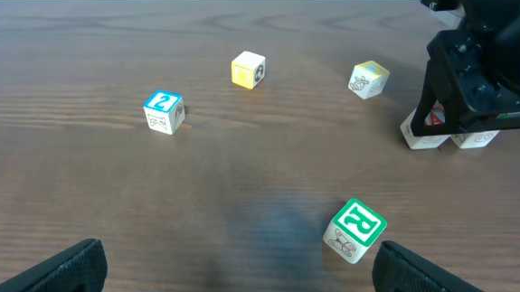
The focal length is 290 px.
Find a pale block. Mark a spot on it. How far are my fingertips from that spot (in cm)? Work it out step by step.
Where the fingertips would meet: at (234, 256), depth: about 9.5 cm
Pale block: at (164, 106), depth: about 28.7 cm
Ahead = object depth - fingertip depth = 28.7 - 9.5 = 19.2 cm
Right of the fingertips: about -7.1 cm
Down from the fingertips: about -7.9 cm
Total distance = sqrt(ahead^2 + right^2 + down^2) = sqrt(19.2^2 + (-7.1)^2 + (-7.9)^2) = 21.9 cm
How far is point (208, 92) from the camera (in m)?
0.353
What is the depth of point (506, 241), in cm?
23.1
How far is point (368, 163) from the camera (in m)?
0.283
